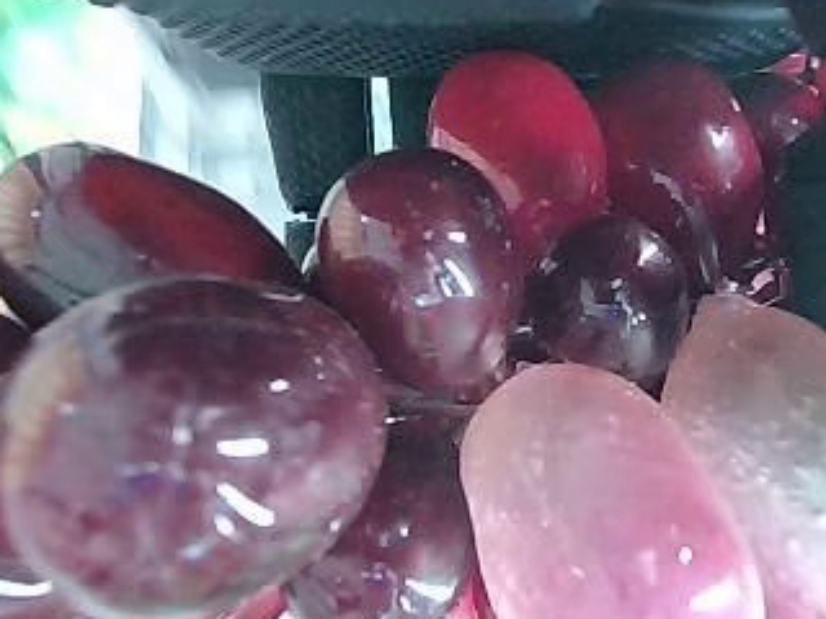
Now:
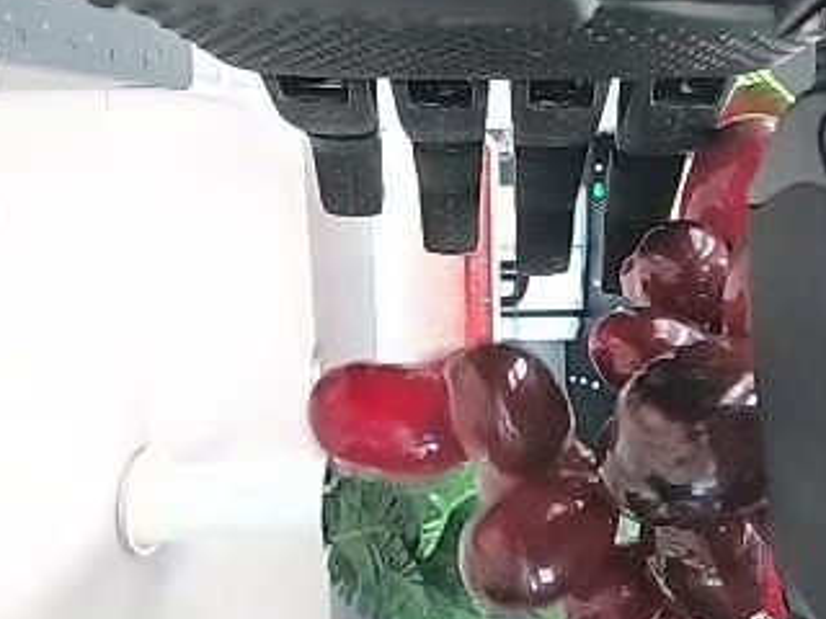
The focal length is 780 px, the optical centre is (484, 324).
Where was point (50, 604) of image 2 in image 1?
out of view
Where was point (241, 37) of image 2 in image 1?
on the gripper
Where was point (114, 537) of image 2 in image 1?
out of view
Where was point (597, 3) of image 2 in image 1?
on the gripper
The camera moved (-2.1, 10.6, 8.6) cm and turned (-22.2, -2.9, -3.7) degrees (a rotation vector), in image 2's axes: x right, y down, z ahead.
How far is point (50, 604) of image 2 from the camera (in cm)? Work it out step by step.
Same point in image 1: out of view, so can't triangulate
Depth ≈ 101.7 cm
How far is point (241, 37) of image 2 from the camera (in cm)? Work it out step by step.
Same point in image 1: it moves with the camera, so can't triangulate
Depth ≈ 7.4 cm
